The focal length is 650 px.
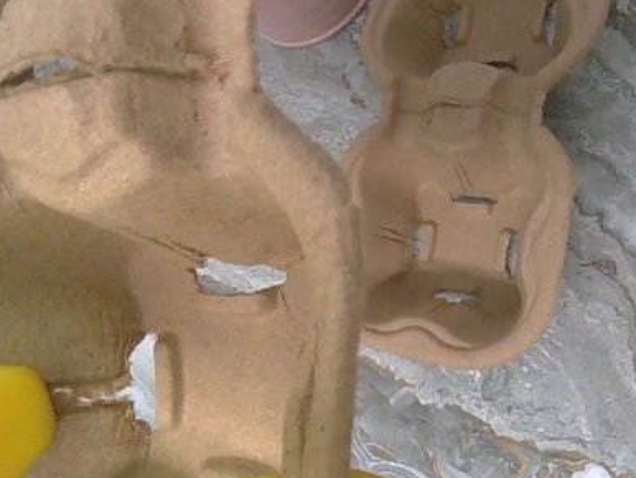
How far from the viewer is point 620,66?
0.282 metres

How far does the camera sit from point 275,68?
1.241 ft

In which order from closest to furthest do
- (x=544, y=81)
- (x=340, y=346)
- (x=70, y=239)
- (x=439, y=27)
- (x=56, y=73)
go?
1. (x=340, y=346)
2. (x=56, y=73)
3. (x=70, y=239)
4. (x=544, y=81)
5. (x=439, y=27)

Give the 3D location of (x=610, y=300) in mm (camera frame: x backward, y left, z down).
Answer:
(-268, -121, 26)

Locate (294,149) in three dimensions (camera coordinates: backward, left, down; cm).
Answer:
(-7.5, 0.3, -1.0)

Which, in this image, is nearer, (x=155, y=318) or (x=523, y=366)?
(x=155, y=318)

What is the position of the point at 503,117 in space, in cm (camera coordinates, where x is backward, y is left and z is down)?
(-26.8, -7.6, -5.0)

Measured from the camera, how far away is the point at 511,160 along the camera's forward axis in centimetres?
27.1

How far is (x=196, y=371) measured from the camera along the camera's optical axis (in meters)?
0.130

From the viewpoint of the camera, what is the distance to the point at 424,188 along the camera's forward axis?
1.039ft

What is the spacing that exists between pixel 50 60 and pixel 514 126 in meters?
0.213

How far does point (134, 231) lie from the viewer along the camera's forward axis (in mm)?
104

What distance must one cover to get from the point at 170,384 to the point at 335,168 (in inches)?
2.90

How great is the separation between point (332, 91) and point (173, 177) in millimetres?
278

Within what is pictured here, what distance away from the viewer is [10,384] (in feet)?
0.365

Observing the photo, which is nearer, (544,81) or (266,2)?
(544,81)

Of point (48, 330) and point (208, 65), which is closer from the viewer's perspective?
point (208, 65)

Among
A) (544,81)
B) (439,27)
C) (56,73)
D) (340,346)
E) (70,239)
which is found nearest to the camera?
(340,346)

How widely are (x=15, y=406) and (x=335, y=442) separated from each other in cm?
7.2

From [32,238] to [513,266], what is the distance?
0.721 feet

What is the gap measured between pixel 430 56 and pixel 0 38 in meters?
0.249

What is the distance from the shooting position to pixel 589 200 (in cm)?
28.0

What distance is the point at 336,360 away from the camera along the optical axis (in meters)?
0.067
